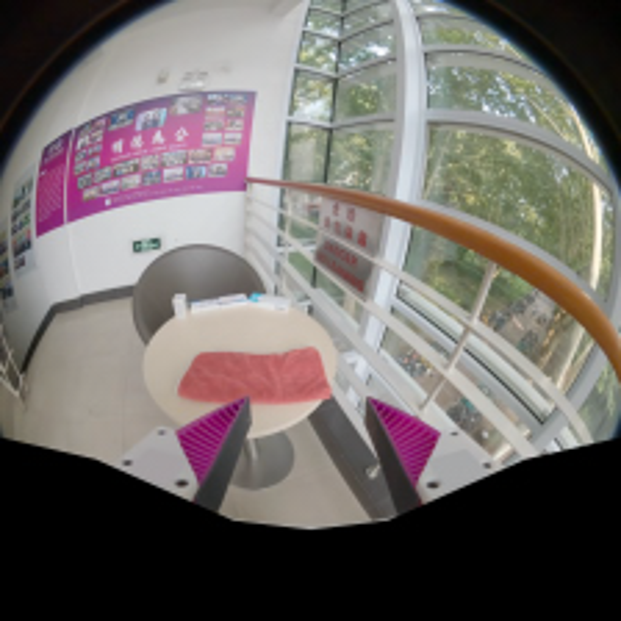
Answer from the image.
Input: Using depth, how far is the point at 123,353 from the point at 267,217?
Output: 6.6 ft
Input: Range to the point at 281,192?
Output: 8.5 ft
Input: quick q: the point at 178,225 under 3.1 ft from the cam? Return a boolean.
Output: False
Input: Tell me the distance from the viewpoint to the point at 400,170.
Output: 4.6 ft
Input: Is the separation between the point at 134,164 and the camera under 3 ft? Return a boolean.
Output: False
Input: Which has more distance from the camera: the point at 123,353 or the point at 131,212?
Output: The point at 131,212
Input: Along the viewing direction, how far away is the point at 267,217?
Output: 8.3 ft
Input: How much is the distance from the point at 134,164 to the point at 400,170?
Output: 7.9 ft
